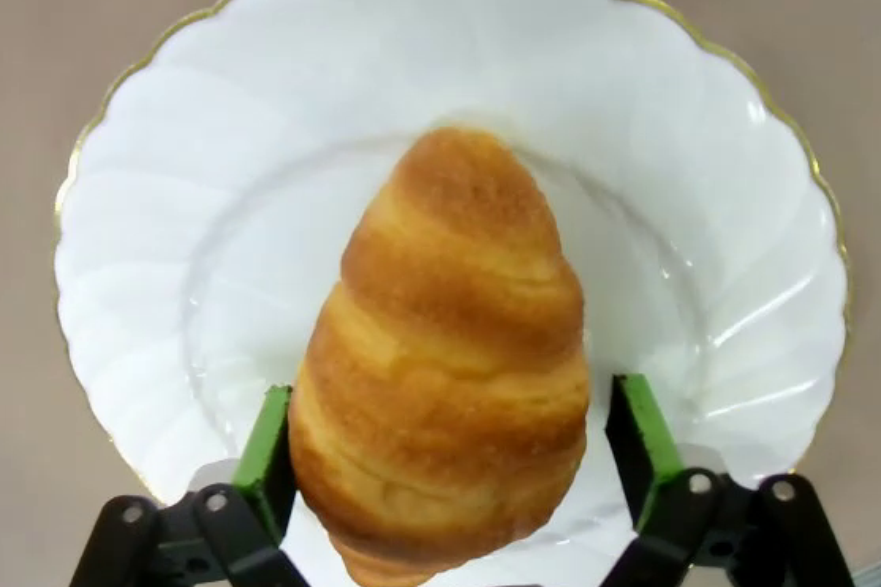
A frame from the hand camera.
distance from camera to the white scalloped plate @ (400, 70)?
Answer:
108 millimeters
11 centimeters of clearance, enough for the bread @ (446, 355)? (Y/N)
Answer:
Y
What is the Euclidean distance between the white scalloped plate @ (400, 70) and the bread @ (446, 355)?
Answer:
55 millimeters
